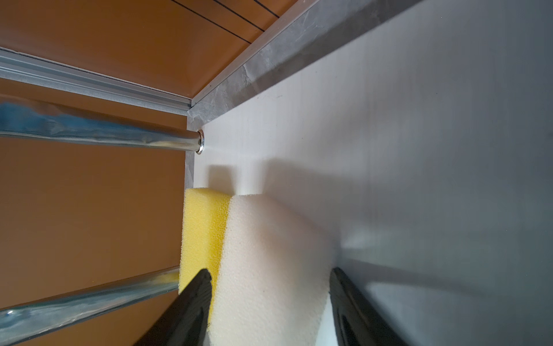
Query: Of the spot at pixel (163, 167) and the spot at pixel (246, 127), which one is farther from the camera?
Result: The spot at pixel (163, 167)
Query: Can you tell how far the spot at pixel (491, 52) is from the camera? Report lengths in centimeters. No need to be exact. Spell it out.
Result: Six centimetres
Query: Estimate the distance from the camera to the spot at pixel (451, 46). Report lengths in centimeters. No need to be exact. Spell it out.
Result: Seven centimetres
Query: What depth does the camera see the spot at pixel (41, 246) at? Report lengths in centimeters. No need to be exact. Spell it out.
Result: Forty-one centimetres
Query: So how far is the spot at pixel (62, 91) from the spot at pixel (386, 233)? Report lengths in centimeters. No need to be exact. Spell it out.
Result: Sixty-five centimetres
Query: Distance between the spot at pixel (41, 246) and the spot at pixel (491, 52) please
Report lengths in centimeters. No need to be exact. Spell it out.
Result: Sixty-eight centimetres
